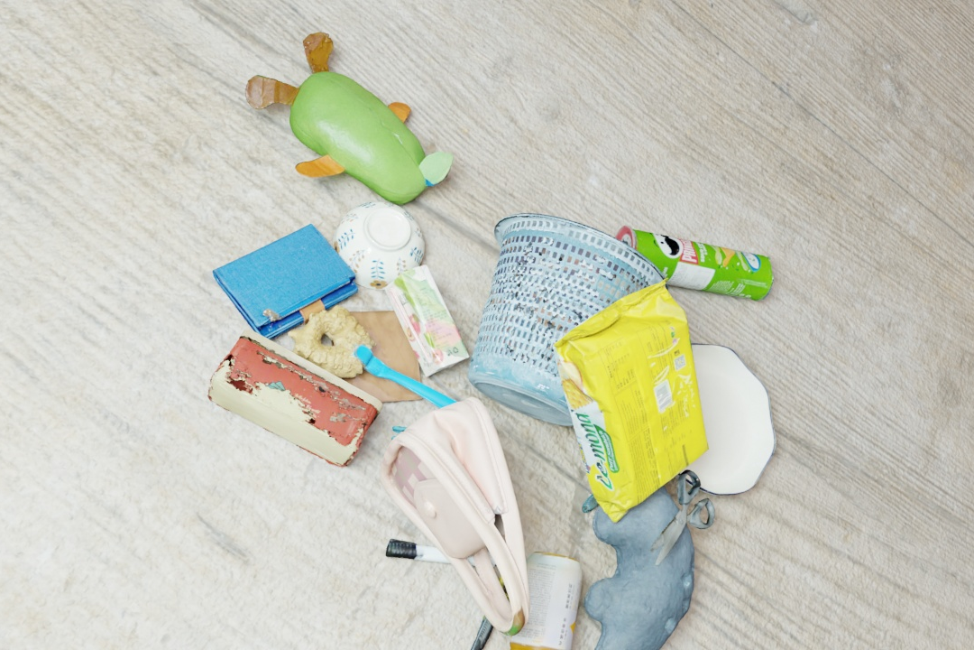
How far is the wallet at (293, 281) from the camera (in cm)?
96.2
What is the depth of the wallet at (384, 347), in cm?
98.1
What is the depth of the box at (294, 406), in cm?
88.7
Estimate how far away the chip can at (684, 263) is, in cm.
118.2
